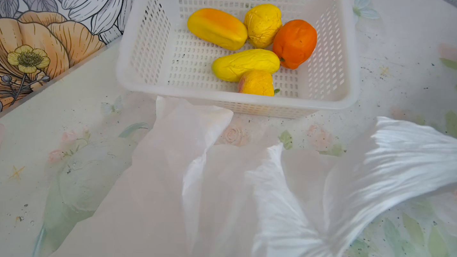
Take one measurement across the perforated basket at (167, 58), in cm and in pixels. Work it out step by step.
Actual span ≈ 35.9 cm
Edge pixels: (125, 27), (356, 49)
Span in the image = √((356 - 125)² + (49 - 27)²) = 232 px
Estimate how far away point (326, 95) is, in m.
0.347
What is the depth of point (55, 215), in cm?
35.8
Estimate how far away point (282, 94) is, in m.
0.417
